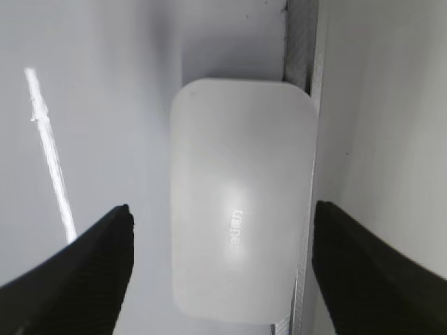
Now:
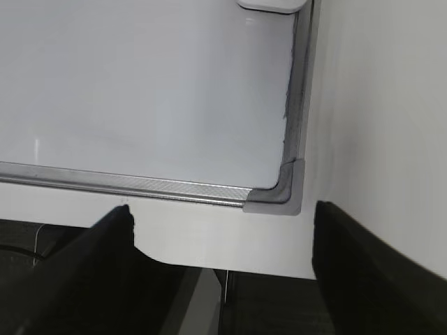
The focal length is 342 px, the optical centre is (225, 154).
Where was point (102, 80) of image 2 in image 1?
out of view
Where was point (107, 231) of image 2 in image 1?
on the gripper
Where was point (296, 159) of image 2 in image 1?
out of view
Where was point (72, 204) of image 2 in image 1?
out of view
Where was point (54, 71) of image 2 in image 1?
out of view
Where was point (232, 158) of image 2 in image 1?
out of view
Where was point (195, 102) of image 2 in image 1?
out of view
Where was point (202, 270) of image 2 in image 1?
out of view
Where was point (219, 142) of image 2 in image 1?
out of view
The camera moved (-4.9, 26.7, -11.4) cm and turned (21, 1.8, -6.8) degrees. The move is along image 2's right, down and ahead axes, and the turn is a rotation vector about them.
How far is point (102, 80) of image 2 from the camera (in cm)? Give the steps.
Match in image 1: out of view, so can't triangulate
Estimated depth ≈ 30.2 cm
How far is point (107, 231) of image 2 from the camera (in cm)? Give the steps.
Match in image 1: it moves with the camera, so can't triangulate
Estimated depth ≈ 9.8 cm
